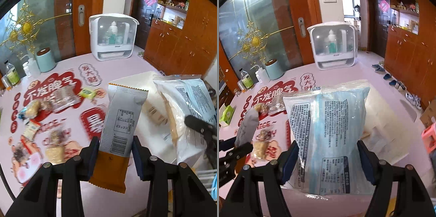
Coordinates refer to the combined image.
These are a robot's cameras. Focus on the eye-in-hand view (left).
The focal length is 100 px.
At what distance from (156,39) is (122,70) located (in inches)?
68.45

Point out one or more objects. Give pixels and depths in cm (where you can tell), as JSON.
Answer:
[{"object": "teal canister", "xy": [45, 60], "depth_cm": 45.6}, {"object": "clear door", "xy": [113, 38]}, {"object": "yellow packet", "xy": [87, 93], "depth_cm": 39.6}, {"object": "white box", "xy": [149, 117], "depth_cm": 35.5}]

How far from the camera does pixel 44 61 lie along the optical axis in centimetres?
45.5

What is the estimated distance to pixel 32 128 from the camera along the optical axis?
0.973ft

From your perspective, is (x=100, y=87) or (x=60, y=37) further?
(x=60, y=37)

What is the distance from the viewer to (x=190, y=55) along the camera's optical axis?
1069mm

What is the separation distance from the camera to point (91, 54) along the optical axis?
24.86 inches

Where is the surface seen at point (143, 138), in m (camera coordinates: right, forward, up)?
(0.115, 0.313, -0.097)

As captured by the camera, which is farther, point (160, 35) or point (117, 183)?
point (160, 35)

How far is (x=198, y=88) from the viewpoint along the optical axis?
4.55 inches

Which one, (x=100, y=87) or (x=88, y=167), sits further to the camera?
(x=100, y=87)

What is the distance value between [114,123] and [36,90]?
506 millimetres

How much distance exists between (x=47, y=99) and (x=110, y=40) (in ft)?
1.48

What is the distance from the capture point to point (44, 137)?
29.9cm

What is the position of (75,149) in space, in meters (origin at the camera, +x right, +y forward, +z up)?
(-0.102, 0.286, -0.124)

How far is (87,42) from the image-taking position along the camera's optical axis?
58.4 cm

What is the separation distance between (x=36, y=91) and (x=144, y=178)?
0.55 m

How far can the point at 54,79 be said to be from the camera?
472mm
